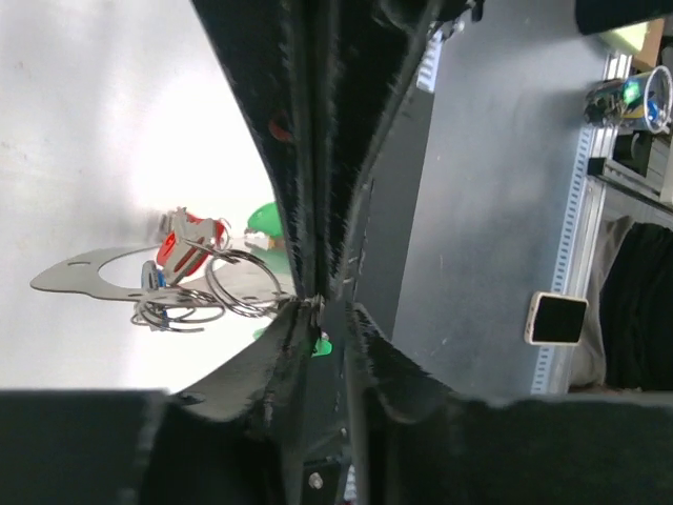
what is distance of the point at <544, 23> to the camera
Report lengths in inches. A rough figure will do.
24 inches.
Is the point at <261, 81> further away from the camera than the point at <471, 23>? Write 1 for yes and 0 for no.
0
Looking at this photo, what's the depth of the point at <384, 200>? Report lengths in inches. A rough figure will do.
19 inches.
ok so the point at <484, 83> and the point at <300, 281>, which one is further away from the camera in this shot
The point at <484, 83>.
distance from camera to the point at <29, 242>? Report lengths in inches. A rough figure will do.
12 inches.
